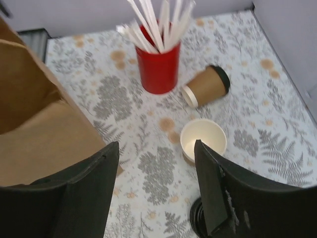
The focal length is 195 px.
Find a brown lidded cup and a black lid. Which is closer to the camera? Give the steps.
Brown lidded cup: at (206, 85), depth ≈ 46.1 cm
Black lid: at (197, 220), depth ≈ 35.5 cm
Compare the depths: 35.5 < 46.1
Closer to the camera: black lid
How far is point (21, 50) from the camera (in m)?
0.22
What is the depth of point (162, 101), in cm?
52.9
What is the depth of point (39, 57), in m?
0.62
